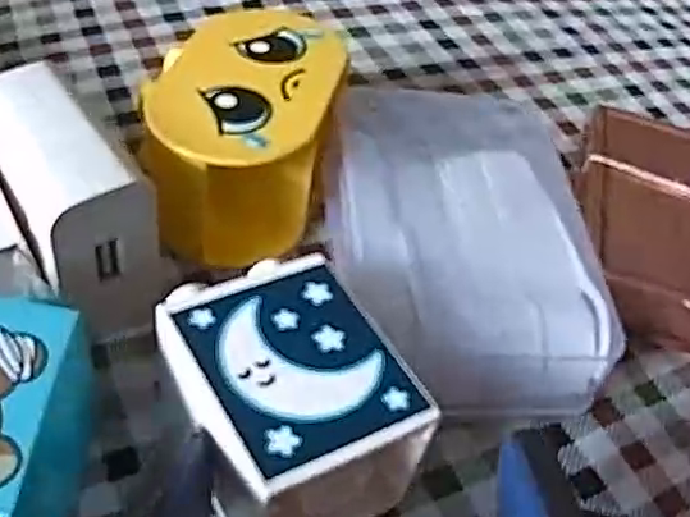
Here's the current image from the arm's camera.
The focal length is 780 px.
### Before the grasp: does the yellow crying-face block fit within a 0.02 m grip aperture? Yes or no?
no

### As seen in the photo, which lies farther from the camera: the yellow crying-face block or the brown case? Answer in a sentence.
Of the yellow crying-face block and the brown case, the one sitting further away is the brown case.

